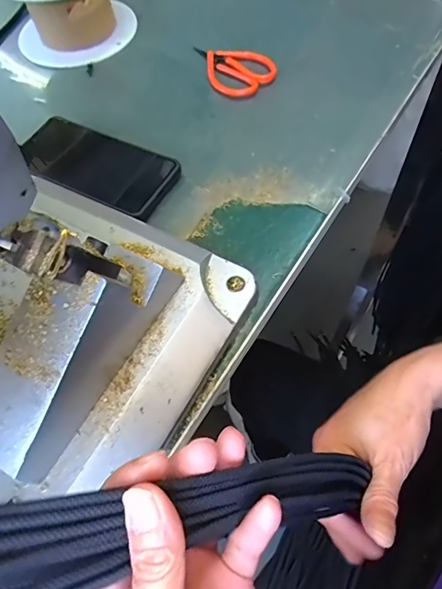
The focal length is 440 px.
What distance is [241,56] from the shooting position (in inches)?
20.12

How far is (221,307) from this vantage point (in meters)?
0.335

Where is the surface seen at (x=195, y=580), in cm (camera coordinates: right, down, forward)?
(-1.1, 12.2, 18.7)

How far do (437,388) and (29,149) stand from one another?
1.384 feet

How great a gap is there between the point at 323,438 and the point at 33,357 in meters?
0.185

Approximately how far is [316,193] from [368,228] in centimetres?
98.7

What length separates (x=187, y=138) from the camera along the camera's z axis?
1.461 ft

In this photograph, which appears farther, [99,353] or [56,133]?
[56,133]

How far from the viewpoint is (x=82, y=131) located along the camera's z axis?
1.490 ft

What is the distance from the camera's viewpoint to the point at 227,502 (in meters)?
0.185

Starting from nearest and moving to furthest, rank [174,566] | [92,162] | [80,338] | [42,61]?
[174,566]
[80,338]
[92,162]
[42,61]

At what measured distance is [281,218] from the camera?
392mm

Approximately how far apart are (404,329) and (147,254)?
0.702 m

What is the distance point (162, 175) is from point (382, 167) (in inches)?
40.62

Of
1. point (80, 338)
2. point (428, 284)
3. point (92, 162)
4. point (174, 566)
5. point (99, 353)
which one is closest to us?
point (174, 566)

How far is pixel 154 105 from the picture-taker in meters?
0.478

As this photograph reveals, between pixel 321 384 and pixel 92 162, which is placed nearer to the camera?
pixel 92 162

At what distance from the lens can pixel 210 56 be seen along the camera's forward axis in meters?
0.508

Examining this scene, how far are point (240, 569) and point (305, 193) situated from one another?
1.020 ft

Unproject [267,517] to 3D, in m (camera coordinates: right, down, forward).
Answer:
(0.018, 0.088, 0.172)

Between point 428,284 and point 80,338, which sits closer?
point 80,338

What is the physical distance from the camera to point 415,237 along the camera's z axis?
2.471ft

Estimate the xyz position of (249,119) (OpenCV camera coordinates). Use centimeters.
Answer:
(3.0, -18.7, 46.8)
